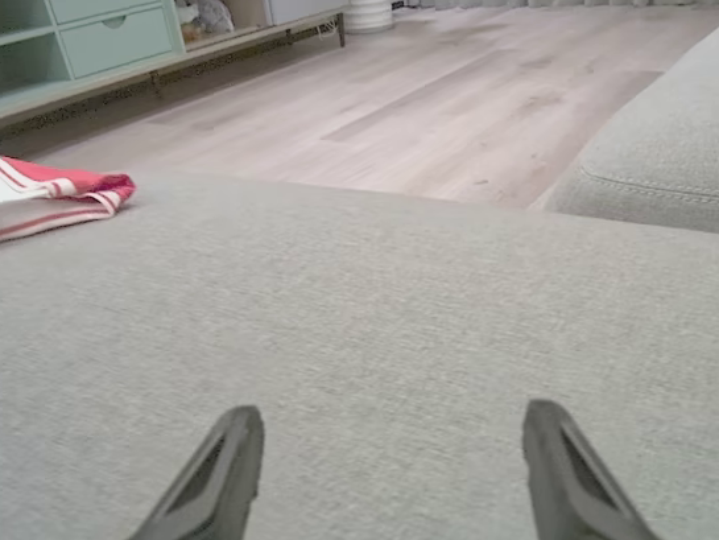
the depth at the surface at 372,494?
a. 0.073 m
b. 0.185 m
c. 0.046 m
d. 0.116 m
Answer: b
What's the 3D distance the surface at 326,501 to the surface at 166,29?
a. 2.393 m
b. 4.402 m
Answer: a
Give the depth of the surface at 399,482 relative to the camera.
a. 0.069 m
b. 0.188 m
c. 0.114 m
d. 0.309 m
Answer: b
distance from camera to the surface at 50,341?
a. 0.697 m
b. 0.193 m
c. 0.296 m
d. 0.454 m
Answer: c
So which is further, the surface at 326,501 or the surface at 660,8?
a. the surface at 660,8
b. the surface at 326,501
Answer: a
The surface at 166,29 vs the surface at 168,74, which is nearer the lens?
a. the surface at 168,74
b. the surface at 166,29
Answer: b
